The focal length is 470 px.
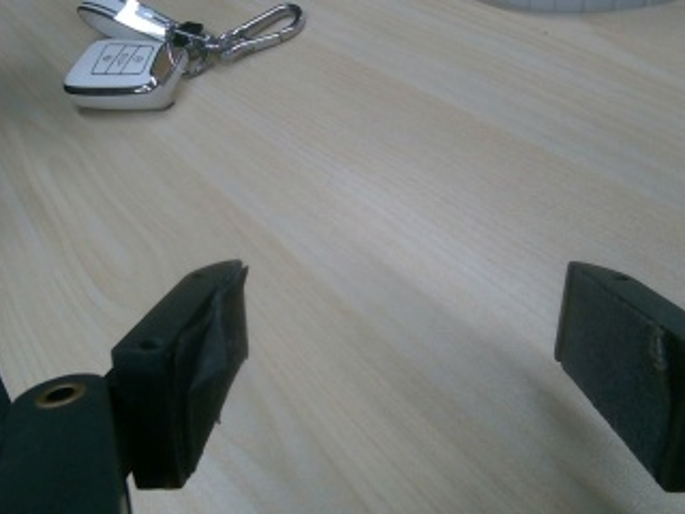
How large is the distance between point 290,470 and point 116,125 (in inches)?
7.45

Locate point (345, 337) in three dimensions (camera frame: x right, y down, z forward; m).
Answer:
(0.001, 0.025, 0.147)

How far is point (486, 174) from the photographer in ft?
0.513

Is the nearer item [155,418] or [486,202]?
[155,418]

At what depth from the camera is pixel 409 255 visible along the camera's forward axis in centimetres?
15.2

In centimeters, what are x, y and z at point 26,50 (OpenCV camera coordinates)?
(-20.2, -13.2, 30.3)

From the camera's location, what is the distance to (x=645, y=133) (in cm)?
14.4

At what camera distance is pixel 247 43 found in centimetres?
22.5

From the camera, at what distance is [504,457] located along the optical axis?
11.8 cm

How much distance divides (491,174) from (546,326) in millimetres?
55

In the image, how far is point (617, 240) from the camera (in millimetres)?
133

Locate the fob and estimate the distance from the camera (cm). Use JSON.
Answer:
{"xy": [125, 71], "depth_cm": 22.3}

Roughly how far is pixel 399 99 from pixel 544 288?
0.310 ft

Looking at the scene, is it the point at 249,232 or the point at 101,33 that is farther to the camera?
the point at 101,33

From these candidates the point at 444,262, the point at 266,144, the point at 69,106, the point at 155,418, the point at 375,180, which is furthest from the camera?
the point at 69,106

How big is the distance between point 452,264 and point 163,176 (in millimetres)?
134

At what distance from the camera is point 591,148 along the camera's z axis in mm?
148

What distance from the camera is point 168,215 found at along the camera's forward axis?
0.196 m
